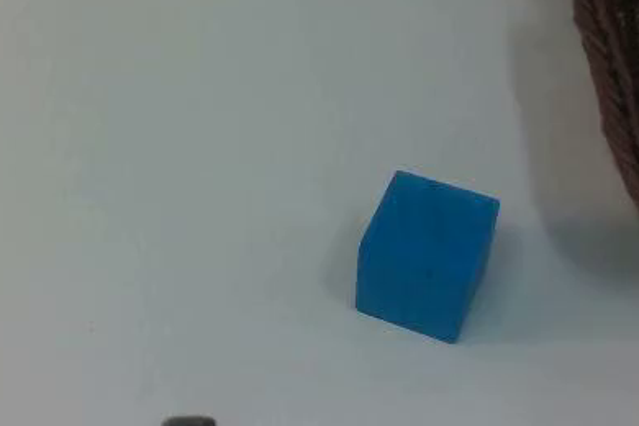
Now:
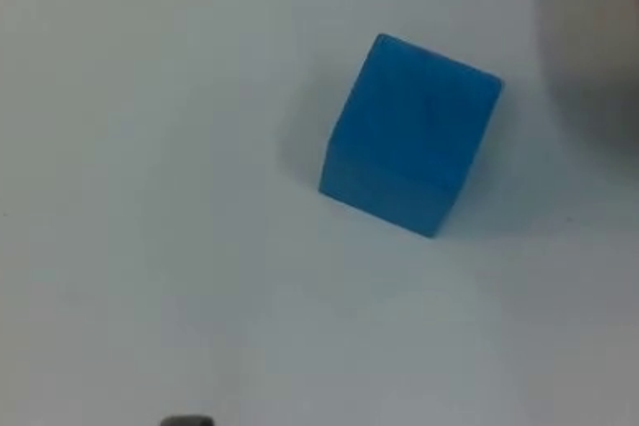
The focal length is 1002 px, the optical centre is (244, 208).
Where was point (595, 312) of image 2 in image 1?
[604, 402]
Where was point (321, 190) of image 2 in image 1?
[357, 308]
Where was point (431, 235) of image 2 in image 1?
[454, 340]
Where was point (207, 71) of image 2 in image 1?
[260, 221]
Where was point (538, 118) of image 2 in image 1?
[539, 252]
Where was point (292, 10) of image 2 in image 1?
[329, 177]
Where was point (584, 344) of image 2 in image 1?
out of view
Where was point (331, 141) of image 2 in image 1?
[361, 246]
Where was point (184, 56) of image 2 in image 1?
[241, 211]
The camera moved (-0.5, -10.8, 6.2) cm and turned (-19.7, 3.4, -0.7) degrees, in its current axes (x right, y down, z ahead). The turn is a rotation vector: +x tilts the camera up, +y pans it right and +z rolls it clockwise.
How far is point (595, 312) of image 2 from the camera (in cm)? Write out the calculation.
Same point in image 1: (604, 402)
Lens distortion: small
With the camera's turn undone = (604, 402) rotated by (19.7, -3.4, 0.7) degrees = (535, 57)
Disparity in y = 57 - 312 = -255 px
Pixels from centre = 57 - 208 = -151 px
Depth = (focal length * move down - pixels from centre * move ahead) / disparity = (1002 * (-10.8) - (-151) * 6.2) / (-255) = (-10821.6 - (-936.2)) / (-255) = -9885.4 / (-255) = 38.8 cm
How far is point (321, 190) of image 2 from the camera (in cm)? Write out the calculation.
Same point in image 1: (357, 308)
Lens distortion: small
With the camera's turn undone = (357, 308) rotated by (19.7, -3.4, 0.7) degrees = (300, -41)
Disparity in y = -41 - 190 = -231 px
Pixels from centre = -41 - 208 = -249 px
Depth = (focal length * move down - pixels from centre * move ahead) / disparity = (1002 * (-10.8) - (-249) * 6.2) / (-231) = (-10821.6 - (-1543.8)) / (-231) = -9277.8 / (-231) = 40.2 cm
